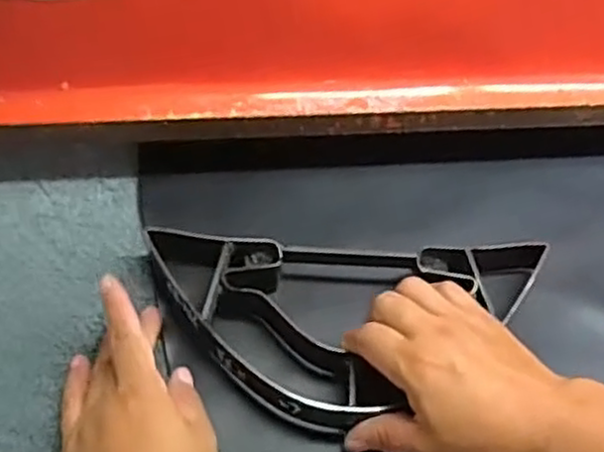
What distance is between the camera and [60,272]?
509 millimetres

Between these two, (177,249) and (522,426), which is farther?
(177,249)

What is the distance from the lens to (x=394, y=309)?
424 mm

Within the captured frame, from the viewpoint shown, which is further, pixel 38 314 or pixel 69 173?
pixel 69 173

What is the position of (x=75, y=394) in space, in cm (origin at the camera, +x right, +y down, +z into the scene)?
(-13.6, 10.1, 44.4)

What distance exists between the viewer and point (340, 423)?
0.451 meters

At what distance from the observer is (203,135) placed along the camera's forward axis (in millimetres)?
529

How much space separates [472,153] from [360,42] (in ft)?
0.803

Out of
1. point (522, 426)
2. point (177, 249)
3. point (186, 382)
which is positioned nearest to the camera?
point (522, 426)

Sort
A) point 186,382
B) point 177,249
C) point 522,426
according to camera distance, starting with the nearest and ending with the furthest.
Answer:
point 522,426, point 186,382, point 177,249

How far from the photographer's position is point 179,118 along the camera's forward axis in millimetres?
508

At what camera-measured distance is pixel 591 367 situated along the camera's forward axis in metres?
0.493

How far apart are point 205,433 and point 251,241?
13.4 cm

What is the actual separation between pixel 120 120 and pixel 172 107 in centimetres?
3.9

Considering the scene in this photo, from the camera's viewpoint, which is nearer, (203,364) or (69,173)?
(203,364)

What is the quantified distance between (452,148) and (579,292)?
0.740 ft

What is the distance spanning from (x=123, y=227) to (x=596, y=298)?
13.45 inches

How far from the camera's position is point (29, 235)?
52.3 cm

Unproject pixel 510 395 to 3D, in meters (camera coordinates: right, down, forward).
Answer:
(0.109, 0.089, 0.382)

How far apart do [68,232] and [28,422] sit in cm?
13.8

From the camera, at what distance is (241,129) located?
526 mm

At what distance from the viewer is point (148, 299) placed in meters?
0.497

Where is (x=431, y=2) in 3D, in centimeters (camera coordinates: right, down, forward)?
(8.4, -14.4, 46.8)
